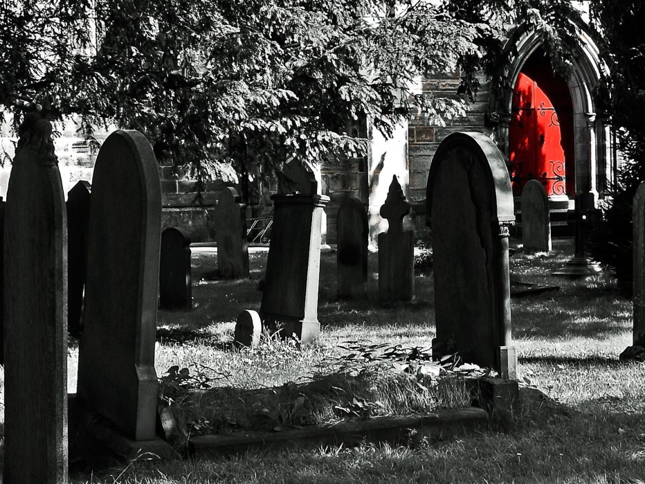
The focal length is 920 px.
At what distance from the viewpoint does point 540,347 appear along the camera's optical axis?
7855 mm

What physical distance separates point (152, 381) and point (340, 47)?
4.59 meters

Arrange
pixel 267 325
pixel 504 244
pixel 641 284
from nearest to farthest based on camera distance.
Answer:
pixel 504 244, pixel 641 284, pixel 267 325

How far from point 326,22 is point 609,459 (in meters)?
5.29

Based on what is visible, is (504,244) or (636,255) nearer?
(504,244)

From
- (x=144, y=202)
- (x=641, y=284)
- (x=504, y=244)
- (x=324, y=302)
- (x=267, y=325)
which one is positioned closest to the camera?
(x=144, y=202)

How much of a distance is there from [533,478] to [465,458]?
16.6 inches

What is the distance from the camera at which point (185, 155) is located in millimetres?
8172

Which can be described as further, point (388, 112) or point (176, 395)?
point (388, 112)

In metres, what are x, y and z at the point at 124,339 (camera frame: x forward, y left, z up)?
(4.59, 0.99, -0.49)

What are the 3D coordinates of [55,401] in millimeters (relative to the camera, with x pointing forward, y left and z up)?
(3366, 972, -580)

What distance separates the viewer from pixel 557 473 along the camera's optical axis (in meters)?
4.27

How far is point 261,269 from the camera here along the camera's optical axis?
555 inches

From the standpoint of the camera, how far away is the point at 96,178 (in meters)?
5.02

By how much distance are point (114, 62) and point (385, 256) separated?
430 centimetres

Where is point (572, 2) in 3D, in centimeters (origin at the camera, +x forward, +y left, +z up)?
(1915, -521, 498)

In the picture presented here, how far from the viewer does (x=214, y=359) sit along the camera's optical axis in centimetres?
733

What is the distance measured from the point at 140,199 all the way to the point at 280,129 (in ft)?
12.0

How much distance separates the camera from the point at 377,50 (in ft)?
27.5

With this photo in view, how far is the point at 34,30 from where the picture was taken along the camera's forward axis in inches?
317

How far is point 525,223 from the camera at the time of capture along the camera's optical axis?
53.2ft

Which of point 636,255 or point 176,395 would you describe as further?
point 636,255

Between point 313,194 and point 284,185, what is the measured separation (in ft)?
4.94
